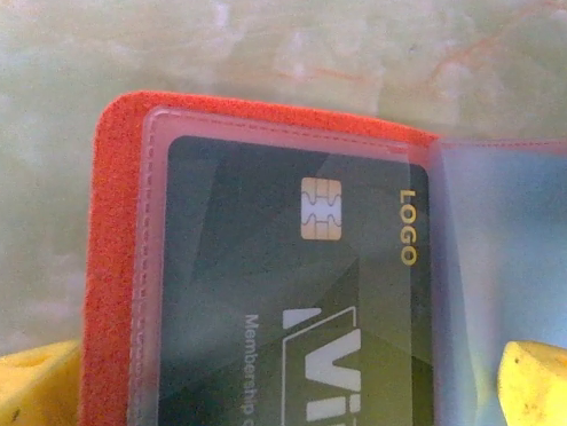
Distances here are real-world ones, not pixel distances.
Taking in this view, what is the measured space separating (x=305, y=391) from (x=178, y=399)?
21mm

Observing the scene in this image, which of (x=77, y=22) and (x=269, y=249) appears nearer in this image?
(x=269, y=249)

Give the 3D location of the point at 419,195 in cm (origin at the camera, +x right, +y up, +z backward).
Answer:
(2.8, 0.4, -9.1)

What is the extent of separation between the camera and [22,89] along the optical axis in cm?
10.2

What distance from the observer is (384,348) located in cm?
8.5

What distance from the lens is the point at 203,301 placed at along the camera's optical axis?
0.240ft

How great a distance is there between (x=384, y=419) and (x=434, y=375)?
0.014m

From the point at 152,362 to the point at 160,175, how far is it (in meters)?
0.029

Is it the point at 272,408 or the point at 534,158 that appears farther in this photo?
the point at 534,158

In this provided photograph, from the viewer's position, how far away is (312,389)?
7.9 cm

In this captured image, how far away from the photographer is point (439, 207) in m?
0.093

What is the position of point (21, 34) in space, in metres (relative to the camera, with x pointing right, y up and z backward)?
(-0.061, 0.041, -0.103)

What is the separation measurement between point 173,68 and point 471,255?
0.080 metres

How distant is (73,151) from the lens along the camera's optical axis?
0.102 meters

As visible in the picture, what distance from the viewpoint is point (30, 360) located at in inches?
3.15

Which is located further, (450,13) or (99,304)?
(450,13)

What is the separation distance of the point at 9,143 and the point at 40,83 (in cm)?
1.5

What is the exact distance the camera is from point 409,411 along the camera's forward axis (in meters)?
0.086

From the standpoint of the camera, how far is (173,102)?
74 mm

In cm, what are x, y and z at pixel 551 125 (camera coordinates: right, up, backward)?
(6.9, 2.2, -11.2)
